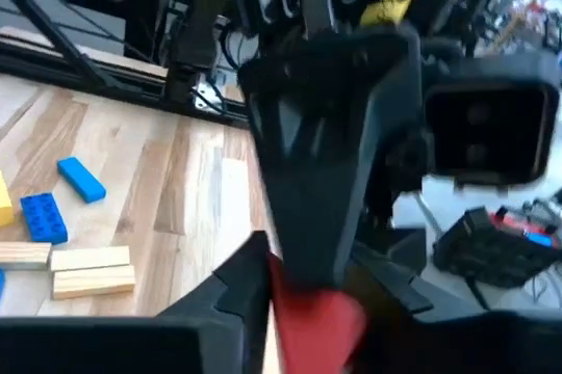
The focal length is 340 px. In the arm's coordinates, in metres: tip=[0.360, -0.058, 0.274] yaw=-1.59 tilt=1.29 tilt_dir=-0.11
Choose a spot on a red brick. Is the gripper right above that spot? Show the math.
Red brick: at (321, 318)
Where the gripper would land: (303, 246)
Gap right in the image ≈ 0.000 m
Gap up in the image ≈ -0.029 m
Image right, in the arm's axes = (cos(yaw), sin(yaw)) = (cos(-1.59), sin(-1.59)) = (-0.019, -1.000)
Image up, in the arm's axes = (-sin(yaw), cos(yaw)) = (1.000, -0.019)
Move = gap right × image right + gap up × image up = 0.000 × (-0.019, -1.000) + (-0.029) × (1.000, -0.019) = (-0.029, 0.001) m
Goal = tip + move = (0.360, -0.058) + (-0.029, 0.001) = (0.331, -0.057) m
Distance to move = √((-0.029)² + 0.001²) = 0.029 m
Lined up (within 0.02 m)? 0.029 ≥ 0.02, so no
